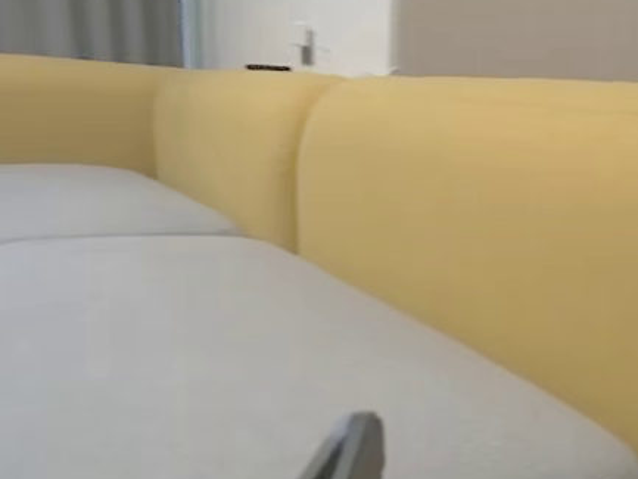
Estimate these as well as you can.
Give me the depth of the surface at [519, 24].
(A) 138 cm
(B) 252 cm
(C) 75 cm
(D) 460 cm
A
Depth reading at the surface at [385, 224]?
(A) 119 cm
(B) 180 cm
A
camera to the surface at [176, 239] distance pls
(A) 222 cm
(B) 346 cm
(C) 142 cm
C
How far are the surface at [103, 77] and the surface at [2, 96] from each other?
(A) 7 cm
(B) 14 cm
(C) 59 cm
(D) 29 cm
D
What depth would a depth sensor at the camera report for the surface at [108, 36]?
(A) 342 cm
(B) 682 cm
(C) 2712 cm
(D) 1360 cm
A
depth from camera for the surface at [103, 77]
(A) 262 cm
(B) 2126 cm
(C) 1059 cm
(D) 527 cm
A
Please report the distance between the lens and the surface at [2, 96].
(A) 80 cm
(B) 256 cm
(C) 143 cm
B
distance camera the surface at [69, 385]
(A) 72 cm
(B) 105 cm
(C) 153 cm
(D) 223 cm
A
